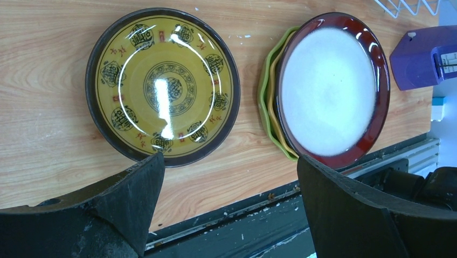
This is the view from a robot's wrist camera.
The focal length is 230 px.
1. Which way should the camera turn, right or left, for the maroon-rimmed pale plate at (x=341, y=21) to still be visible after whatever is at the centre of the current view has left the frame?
right
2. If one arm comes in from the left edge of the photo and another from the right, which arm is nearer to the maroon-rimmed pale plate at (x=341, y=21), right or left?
right
